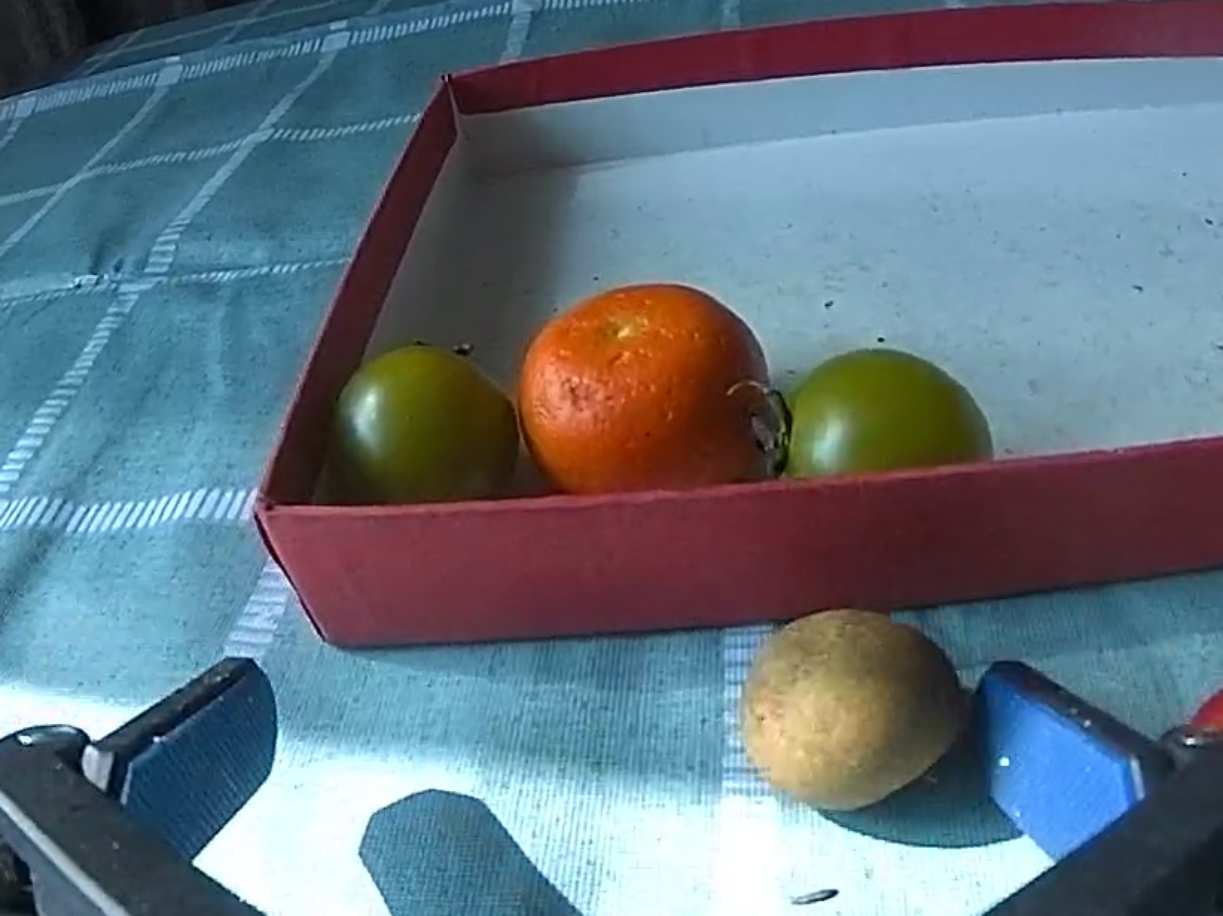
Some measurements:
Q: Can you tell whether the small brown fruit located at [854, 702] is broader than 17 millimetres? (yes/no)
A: yes
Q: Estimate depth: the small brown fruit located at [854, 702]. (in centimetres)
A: 13.7 centimetres
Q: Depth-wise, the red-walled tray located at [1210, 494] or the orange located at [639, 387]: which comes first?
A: the red-walled tray
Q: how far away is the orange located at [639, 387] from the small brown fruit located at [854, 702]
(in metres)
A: 0.067 metres
